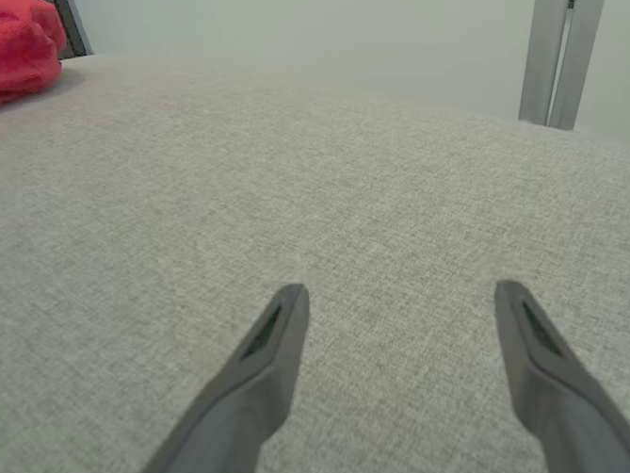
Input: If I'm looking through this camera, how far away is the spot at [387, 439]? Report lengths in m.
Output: about 0.113m
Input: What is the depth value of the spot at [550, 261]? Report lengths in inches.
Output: about 6.2in
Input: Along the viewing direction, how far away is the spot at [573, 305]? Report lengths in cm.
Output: about 13.9cm
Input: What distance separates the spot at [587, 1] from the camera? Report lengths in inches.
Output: about 19.1in
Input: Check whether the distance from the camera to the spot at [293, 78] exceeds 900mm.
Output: no
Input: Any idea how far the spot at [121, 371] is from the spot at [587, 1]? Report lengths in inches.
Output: about 22.8in
